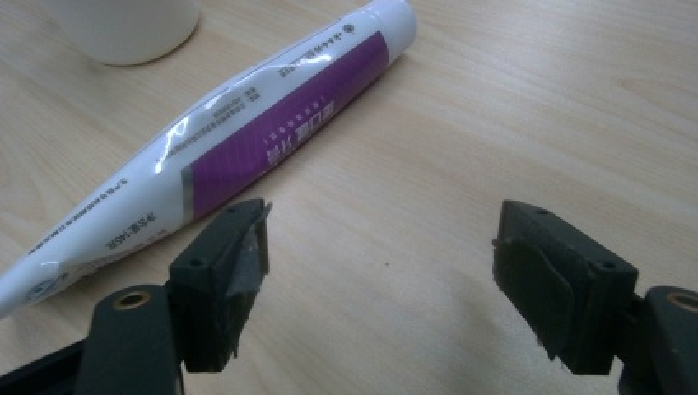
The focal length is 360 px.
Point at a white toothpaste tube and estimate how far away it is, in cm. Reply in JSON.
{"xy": [231, 137], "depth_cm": 13.2}
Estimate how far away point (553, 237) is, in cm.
7.2
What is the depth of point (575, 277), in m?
0.07
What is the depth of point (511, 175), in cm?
14.3
